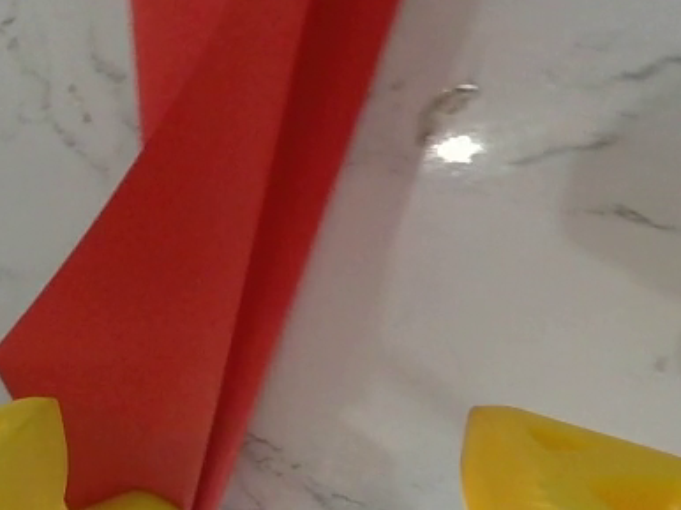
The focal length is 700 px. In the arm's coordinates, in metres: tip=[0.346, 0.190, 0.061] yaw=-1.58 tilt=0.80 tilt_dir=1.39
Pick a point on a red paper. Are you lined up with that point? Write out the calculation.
Red paper: at (152, 330)
Going straight down, the gripper lands at: (458, 313)
Gap right in the picture ≈ -0.049 m
Gap up in the picture ≈ -0.010 m
Picture right, in the arm's axes = (cos(yaw), sin(yaw)) = (cos(-1.58), sin(-1.58)) = (-0.009, -1.000)
Picture up, in the arm's axes = (-sin(yaw), cos(yaw)) = (1.000, -0.009)
Move = gap right × picture right + gap up × picture up = -0.049 × (-0.009, -1.000) + (-0.010) × (1.000, -0.009) = (-0.010, 0.049) m
Goal = tip + move = (0.346, 0.190) + (-0.010, 0.049) = (0.336, 0.239) m
Distance to move = √((-0.010)² + 0.049²) = 0.050 m
Lined up (within 0.02 m)? 0.050 ≥ 0.02, so no
